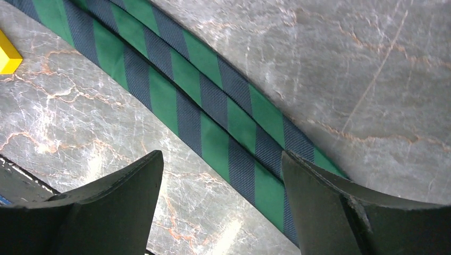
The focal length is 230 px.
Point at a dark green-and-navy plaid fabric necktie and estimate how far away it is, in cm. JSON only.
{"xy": [196, 93], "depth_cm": 18.4}
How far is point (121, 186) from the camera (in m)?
0.088
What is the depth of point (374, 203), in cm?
6.4
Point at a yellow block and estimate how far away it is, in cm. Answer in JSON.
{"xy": [13, 58], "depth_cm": 22.2}
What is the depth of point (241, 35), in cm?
16.7
